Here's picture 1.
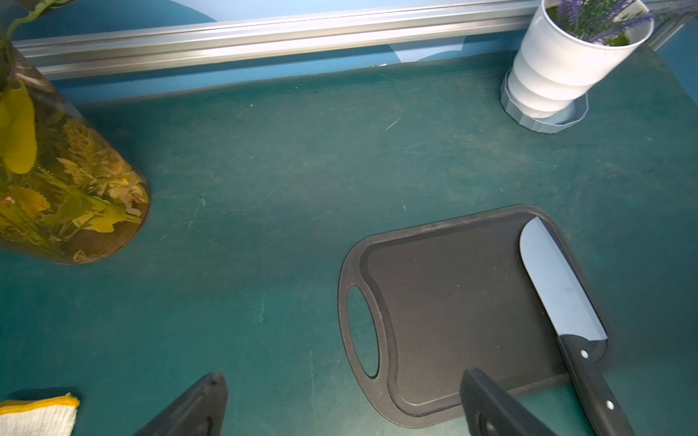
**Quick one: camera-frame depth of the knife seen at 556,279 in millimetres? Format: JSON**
{"result_mm": 299}

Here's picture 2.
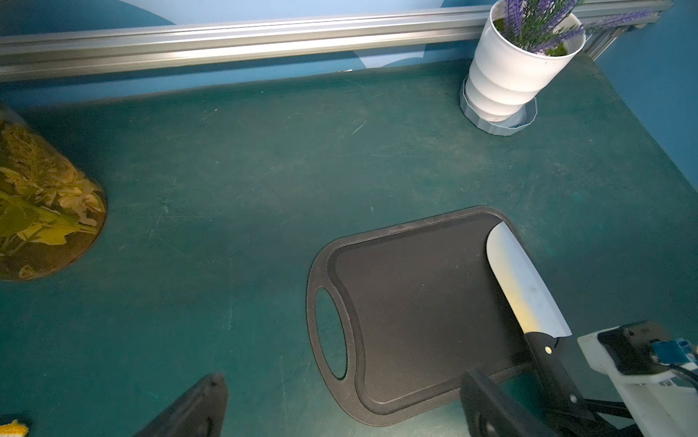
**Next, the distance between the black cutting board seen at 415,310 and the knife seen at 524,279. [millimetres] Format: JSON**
{"result_mm": 146}

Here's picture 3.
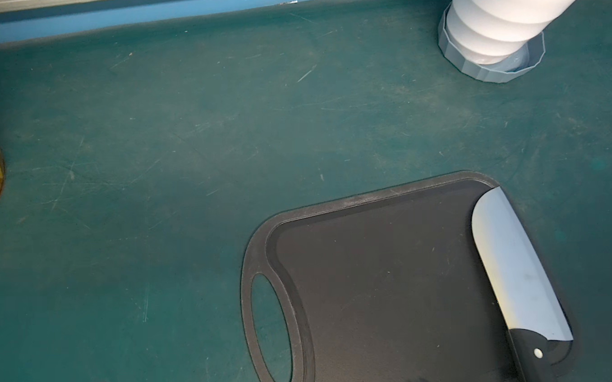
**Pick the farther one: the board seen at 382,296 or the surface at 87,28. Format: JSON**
{"result": "surface at 87,28"}

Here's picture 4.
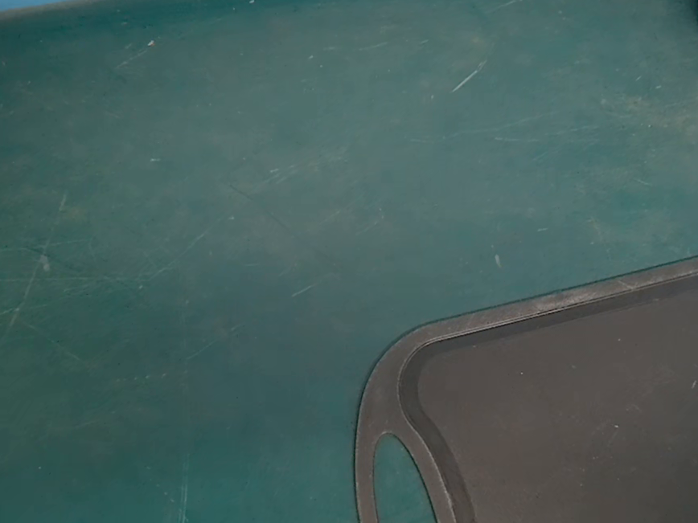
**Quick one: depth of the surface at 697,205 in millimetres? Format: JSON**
{"result_mm": 332}

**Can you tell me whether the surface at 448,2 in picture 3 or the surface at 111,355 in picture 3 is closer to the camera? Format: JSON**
{"result": "surface at 111,355 in picture 3"}

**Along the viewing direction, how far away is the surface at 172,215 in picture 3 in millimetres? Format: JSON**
{"result_mm": 291}

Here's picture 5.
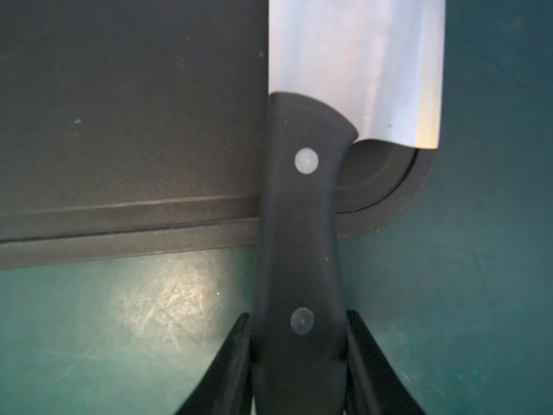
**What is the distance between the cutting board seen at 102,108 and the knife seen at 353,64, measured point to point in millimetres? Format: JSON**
{"result_mm": 99}

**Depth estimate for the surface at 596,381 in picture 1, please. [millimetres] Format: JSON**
{"result_mm": 258}

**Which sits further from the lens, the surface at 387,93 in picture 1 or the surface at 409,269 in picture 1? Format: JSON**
{"result": "surface at 387,93 in picture 1"}

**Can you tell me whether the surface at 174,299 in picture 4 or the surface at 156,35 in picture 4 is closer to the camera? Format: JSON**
{"result": "surface at 174,299 in picture 4"}

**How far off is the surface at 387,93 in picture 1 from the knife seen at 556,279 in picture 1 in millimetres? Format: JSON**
{"result_mm": 336}

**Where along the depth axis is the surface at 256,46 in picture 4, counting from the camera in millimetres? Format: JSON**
{"result_mm": 400}

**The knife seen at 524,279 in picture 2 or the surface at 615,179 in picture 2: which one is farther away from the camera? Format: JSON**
{"result": "surface at 615,179 in picture 2"}

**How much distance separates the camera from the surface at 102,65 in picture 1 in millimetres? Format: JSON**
{"result_mm": 326}

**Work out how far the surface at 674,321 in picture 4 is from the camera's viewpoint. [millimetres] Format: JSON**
{"result_mm": 301}

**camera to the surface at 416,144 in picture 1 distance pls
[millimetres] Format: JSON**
{"result_mm": 362}

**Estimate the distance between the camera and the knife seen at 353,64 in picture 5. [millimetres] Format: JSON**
{"result_mm": 88}

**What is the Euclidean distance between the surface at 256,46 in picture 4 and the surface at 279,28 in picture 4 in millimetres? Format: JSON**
{"result_mm": 21}

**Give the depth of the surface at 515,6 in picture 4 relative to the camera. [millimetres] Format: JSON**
{"result_mm": 407}

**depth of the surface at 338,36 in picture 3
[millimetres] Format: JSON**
{"result_mm": 419}

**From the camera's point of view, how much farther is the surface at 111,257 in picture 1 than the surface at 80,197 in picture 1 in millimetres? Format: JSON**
{"result_mm": 45}

